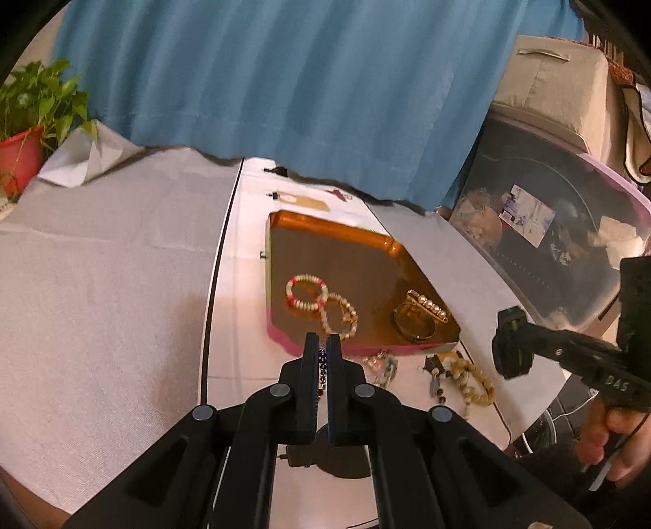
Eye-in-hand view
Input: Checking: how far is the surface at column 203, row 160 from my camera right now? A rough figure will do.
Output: It's roughly 52 centimeters from the lens.
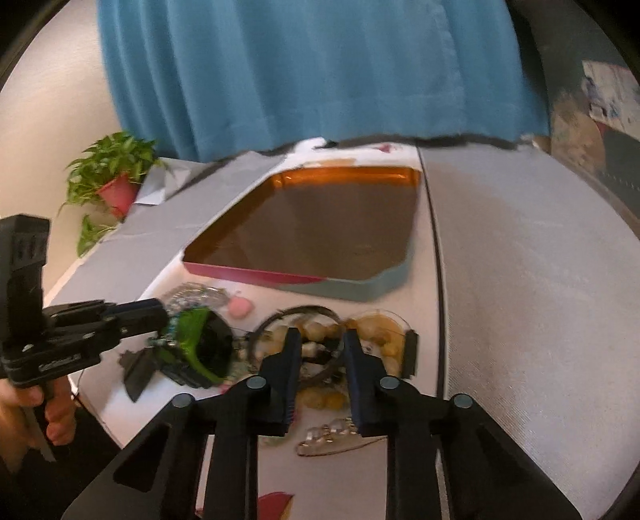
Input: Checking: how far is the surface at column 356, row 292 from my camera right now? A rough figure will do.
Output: It's roughly 17 centimeters from the lens.
